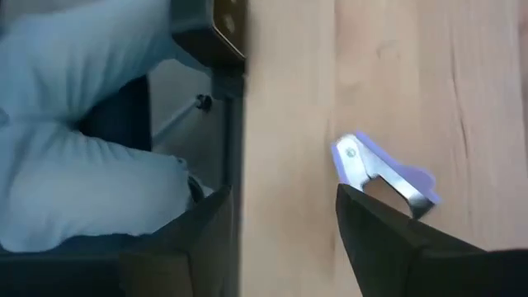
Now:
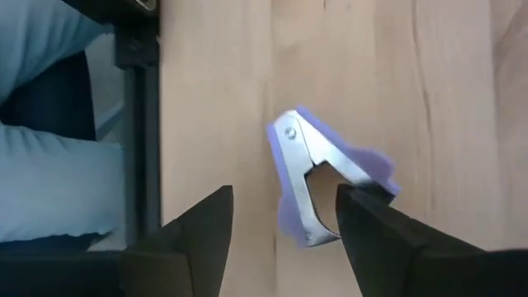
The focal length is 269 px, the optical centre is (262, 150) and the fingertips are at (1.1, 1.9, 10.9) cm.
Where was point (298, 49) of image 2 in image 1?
[357, 87]
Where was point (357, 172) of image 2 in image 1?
[405, 184]
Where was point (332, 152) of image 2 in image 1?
[384, 169]
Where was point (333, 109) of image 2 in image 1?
[385, 133]
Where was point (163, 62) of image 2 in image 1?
[248, 93]
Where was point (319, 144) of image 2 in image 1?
[374, 162]
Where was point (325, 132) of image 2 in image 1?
[379, 153]
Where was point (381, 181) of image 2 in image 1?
[424, 191]
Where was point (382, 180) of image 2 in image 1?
[425, 191]
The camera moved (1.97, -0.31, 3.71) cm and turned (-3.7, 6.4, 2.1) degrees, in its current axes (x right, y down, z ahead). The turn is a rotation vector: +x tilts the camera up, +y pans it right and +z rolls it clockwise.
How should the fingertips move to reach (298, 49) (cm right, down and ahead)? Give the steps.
Same point in image 1: (357, 87)
Lens distortion: small
Without the rotation = (357, 87) rotated by (3.7, -6.4, -2.1) degrees = (323, 68)
Disparity in x = 323 - 298 = 25 px
Pixels from centre = 323 - 262 = 61 px
Depth = (focal length * move right - pixels from centre * move ahead) / disparity = (269 * 1.97 - 61 * 3.71) / 25 = (529.93 - 226.31) / 25 = 303.62 / 25 = 12.1 cm
Right of the camera = (x - centre x) * depth / focal length = (298 - 262) * 12.1 / 269 = 1.6 cm
Down from the camera = (y - centre y) * depth / focal length = (49 - 150) * 12.1 / 269 = -4.5 cm
From the fingertips = (right, down, depth) - fingertips = (1.6, -4.5, 12.1) - (1.1, 1.9, 10.9) = (0.5, -6.4, 1.2) cm
Between the fingers? no
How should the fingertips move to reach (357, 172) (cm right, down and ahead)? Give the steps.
Same point in image 1: (405, 184)
Lens distortion: small
Without the rotation = (405, 184) rotated by (3.7, -6.4, -2.1) degrees = (369, 161)
Disparity in x = 369 - 357 = 12 px
Pixels from centre = 369 - 262 = 107 px
Depth = (focal length * move right - pixels from centre * move ahead) / disparity = (269 * 1.97 - 107 * 3.71) / 12 = (529.93 - 396.97) / 12 = 132.96 / 12 = 11.1 cm
Right of the camera = (x - centre x) * depth / focal length = (357 - 262) * 11.1 / 269 = 3.9 cm
Down from the camera = (y - centre y) * depth / focal length = (172 - 150) * 11.1 / 269 = 0.9 cm
From the fingertips = (right, down, depth) - fingertips = (3.9, 0.9, 11.1) - (1.1, 1.9, 10.9) = (2.8, -1.0, 0.2) cm
Between the fingers? maybe
